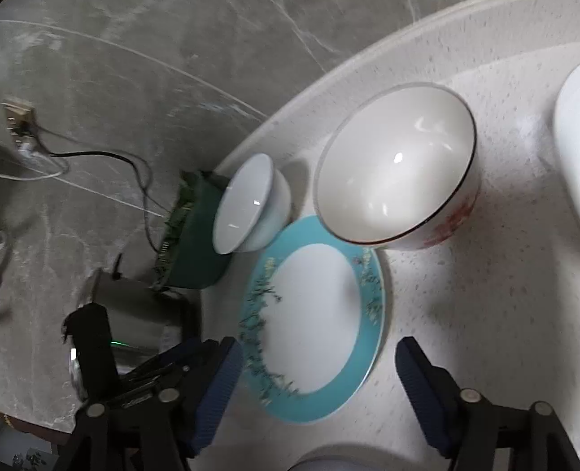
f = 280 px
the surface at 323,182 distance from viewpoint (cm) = 17.9
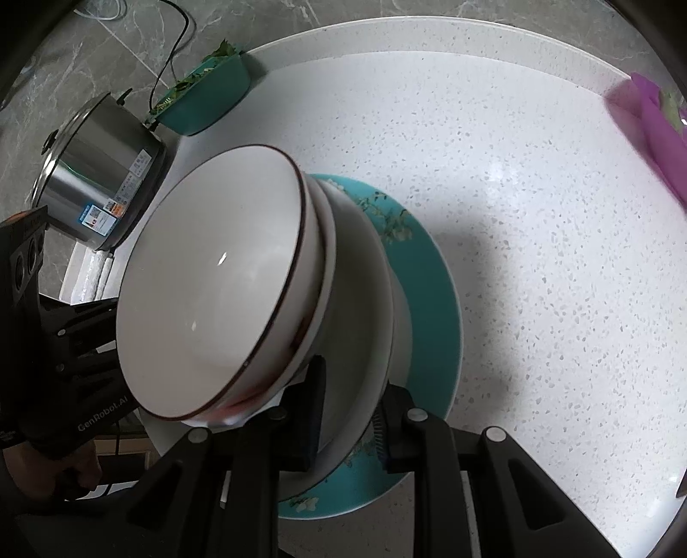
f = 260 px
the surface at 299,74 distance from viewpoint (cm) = 28.1
